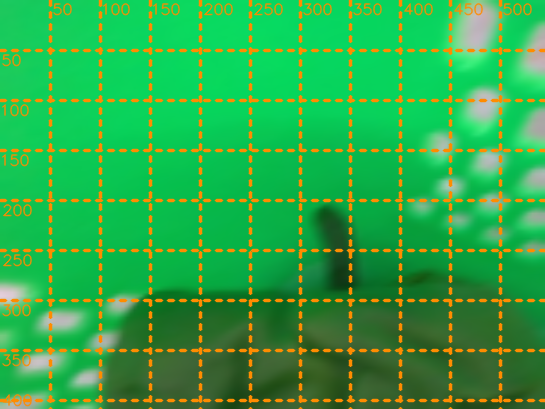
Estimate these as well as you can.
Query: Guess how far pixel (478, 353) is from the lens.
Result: 6.4 centimetres.
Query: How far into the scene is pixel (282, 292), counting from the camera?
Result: 7.5 centimetres.
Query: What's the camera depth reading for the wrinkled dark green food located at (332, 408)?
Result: 6.4 centimetres.
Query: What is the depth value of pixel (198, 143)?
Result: 6.9 centimetres.
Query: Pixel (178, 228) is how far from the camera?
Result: 8.2 centimetres.
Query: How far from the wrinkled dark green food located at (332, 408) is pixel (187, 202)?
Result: 3.7 centimetres.
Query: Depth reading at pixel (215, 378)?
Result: 6.6 centimetres.
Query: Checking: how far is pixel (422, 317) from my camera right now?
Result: 6.8 centimetres.
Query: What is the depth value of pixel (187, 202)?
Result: 7.8 centimetres.
